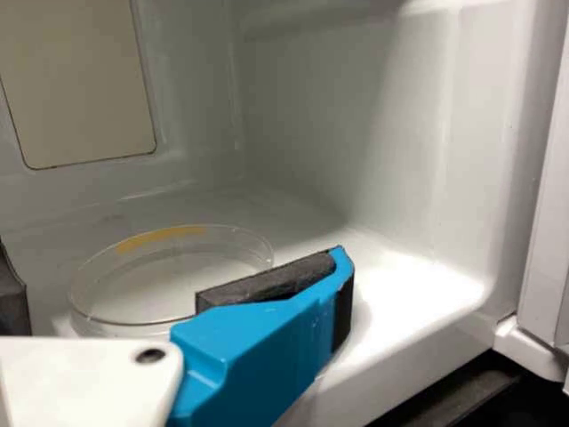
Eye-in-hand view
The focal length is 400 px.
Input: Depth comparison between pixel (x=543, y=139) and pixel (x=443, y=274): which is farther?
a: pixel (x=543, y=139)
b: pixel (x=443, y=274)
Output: b
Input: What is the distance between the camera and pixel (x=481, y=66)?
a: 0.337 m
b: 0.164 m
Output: b
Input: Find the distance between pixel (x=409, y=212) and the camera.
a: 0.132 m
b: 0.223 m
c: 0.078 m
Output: b
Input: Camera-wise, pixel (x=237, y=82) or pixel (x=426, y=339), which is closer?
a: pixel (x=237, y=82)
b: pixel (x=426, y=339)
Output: b
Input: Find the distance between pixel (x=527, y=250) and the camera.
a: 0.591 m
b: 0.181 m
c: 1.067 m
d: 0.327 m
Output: b
